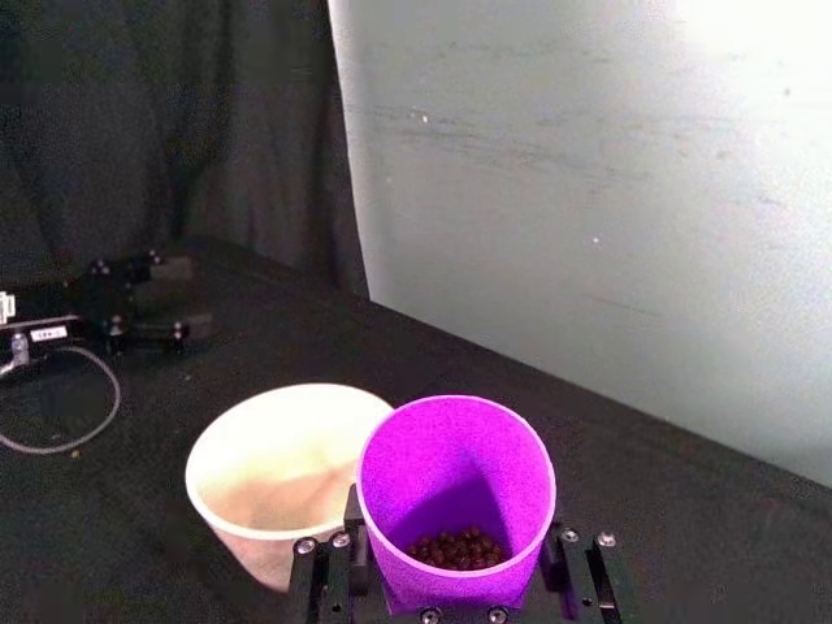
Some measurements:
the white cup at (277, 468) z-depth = 36.8 cm.
